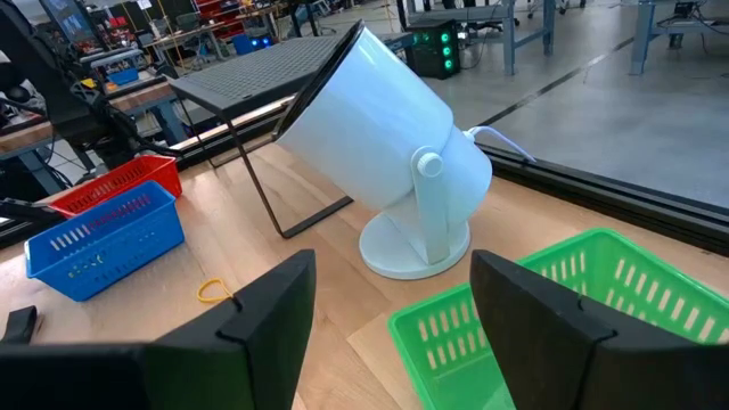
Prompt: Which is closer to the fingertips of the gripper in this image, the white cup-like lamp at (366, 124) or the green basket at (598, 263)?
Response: white cup-like lamp

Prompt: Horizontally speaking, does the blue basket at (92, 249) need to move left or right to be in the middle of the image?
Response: right

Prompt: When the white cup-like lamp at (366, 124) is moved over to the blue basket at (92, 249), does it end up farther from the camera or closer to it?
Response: farther

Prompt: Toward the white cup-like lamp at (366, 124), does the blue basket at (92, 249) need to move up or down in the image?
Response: up

